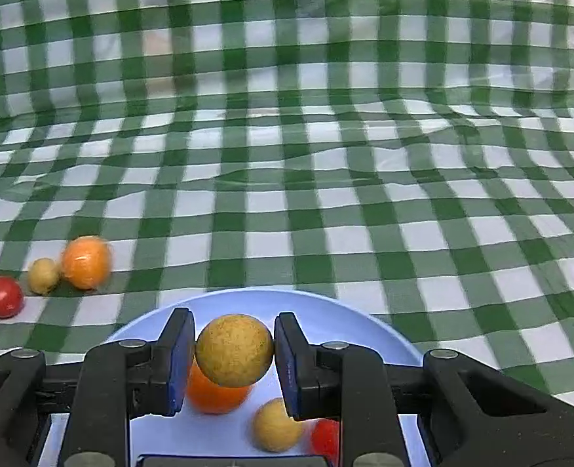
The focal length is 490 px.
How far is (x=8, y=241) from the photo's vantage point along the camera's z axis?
38.1 cm

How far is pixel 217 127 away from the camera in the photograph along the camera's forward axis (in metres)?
0.525

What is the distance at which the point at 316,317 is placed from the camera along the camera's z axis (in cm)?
29.9

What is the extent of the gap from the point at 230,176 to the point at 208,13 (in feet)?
0.722

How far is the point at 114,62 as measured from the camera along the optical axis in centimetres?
54.3

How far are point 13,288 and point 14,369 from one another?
0.927 ft

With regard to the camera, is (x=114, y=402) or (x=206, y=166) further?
(x=206, y=166)

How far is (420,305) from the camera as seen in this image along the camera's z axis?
13.05 inches

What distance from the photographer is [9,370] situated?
78 mm

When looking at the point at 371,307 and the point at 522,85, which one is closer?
the point at 371,307

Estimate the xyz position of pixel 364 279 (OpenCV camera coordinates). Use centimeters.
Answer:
(5.6, 3.3, 35.0)

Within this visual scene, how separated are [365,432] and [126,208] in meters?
0.383

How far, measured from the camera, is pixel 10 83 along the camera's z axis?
0.533m

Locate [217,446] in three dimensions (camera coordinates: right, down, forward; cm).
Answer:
(-3.4, 11.3, 24.1)

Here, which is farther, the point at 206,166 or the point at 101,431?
the point at 206,166

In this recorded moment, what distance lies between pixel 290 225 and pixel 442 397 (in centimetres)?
32.0

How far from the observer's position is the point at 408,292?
1.121ft

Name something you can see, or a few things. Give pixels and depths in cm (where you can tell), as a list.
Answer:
- blue plate [377,336]
- small tan round fruit [234,350]: 12.4 cm
